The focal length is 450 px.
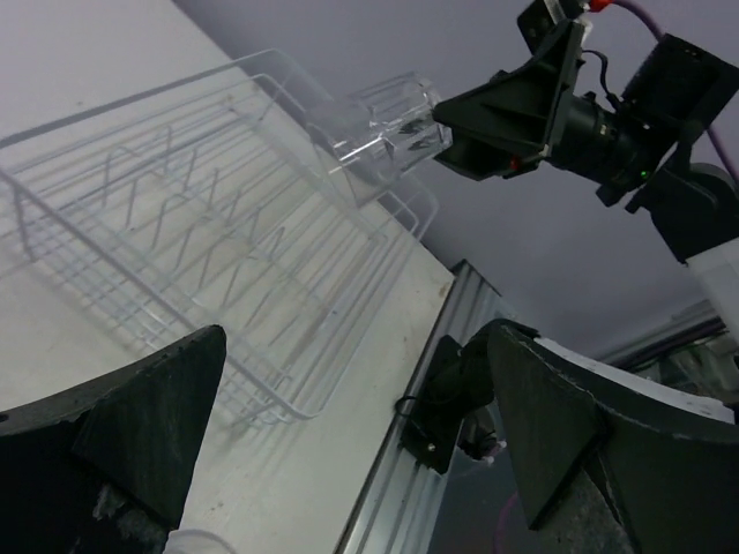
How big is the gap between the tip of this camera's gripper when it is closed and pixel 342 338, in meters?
0.41

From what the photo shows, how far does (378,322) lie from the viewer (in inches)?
24.02

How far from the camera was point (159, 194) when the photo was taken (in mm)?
501

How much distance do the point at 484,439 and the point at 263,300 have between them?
0.34m

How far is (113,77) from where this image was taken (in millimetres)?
546

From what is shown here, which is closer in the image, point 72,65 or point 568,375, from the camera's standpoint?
point 568,375

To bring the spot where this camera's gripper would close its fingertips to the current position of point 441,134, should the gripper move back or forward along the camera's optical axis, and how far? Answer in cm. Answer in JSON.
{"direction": "forward", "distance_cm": 17.9}

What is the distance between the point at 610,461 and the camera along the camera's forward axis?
0.231 ft

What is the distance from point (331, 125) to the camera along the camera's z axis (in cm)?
30.9

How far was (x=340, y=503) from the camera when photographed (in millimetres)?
445

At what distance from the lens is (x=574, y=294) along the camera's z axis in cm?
77.1

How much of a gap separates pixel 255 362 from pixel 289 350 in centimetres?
4.4

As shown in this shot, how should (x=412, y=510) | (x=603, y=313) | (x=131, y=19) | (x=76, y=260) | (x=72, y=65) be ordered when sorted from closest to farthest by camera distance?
(x=76, y=260) < (x=412, y=510) < (x=72, y=65) < (x=131, y=19) < (x=603, y=313)

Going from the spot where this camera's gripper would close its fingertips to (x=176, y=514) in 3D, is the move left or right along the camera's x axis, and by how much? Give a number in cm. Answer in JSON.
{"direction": "left", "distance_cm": 4.3}

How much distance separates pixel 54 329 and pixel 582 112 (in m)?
0.46

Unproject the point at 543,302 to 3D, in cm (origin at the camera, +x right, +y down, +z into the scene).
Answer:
(29.7, 4.0, 80.2)

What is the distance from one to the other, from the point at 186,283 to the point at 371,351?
9.31 inches

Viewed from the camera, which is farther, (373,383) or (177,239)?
(373,383)

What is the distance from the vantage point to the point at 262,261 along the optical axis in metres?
0.54

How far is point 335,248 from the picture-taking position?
633 mm

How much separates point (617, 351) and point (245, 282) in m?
0.65

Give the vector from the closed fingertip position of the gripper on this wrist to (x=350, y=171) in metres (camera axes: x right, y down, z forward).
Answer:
(-0.010, -0.099, 0.158)

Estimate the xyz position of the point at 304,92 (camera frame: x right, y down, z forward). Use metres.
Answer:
(-0.122, -0.315, 0.752)

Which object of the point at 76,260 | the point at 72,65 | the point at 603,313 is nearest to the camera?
the point at 76,260

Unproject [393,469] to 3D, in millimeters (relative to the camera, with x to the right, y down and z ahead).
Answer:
(18, 210, 499)

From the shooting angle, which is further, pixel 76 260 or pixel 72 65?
pixel 72 65

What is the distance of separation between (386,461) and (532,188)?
46.4cm
